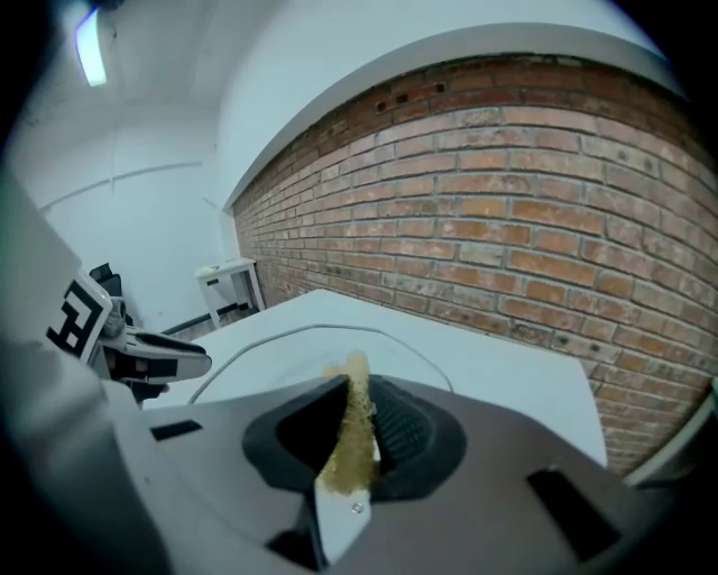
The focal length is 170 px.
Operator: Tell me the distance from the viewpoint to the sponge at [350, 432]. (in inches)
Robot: 3.5 inches from the camera.
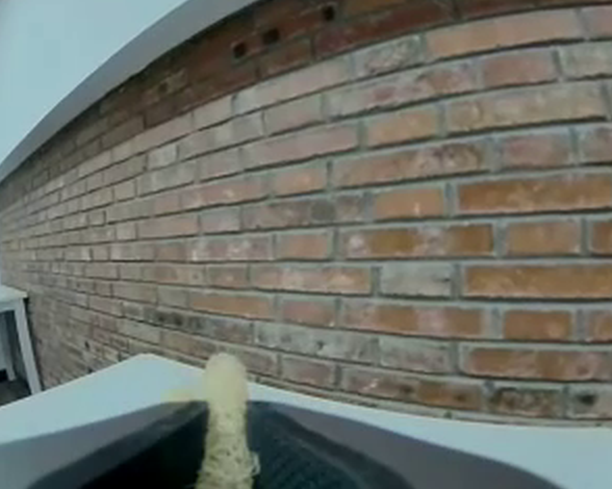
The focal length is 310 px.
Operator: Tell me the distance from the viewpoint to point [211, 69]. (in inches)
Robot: 23.8 inches from the camera.
